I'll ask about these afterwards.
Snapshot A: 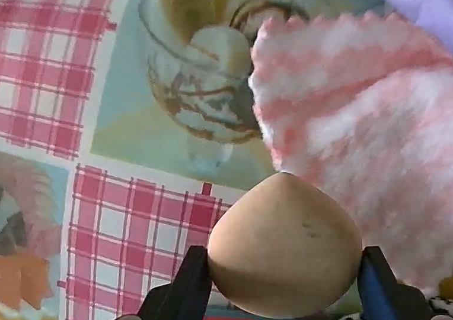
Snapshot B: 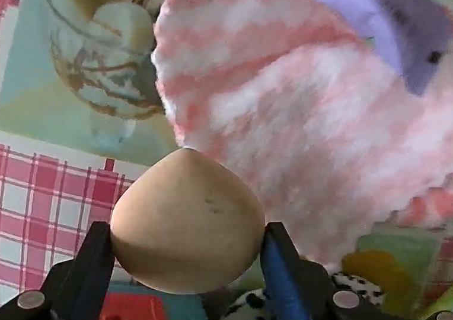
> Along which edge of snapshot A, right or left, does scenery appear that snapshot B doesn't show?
Left.
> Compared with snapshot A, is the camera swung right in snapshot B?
Yes.
